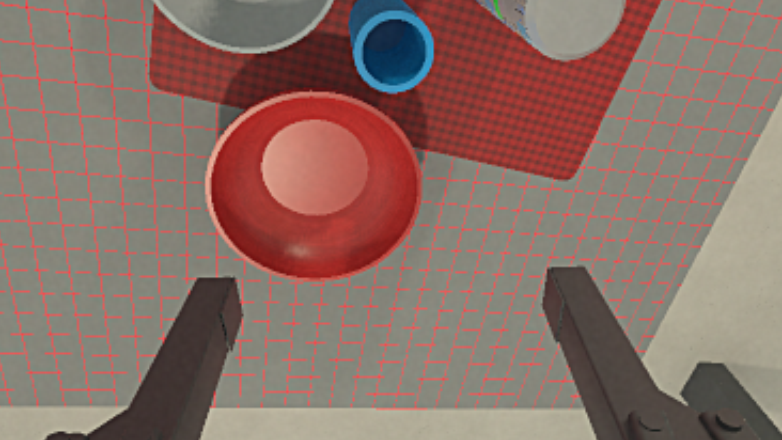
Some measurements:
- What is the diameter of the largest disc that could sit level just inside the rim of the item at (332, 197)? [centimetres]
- 15 cm.
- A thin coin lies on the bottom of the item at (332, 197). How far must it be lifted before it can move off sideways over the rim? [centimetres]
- 4 cm.
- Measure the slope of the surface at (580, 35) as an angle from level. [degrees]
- 0 deg.
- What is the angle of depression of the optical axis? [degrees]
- 58 deg.
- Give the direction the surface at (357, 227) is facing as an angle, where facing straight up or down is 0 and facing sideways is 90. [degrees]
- 40 deg.
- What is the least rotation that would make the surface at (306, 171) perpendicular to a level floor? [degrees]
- 90 deg.
